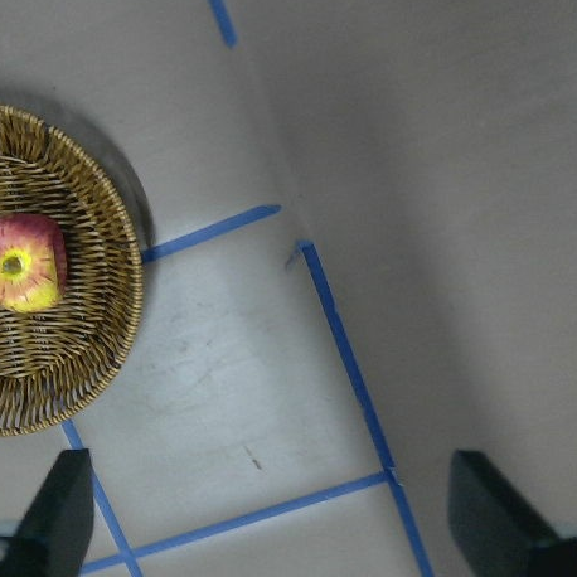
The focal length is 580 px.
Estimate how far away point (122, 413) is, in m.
0.48
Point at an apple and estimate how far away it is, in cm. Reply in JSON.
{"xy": [18, 250], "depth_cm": 39.7}
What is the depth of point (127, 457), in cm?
49.2
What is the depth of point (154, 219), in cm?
45.2
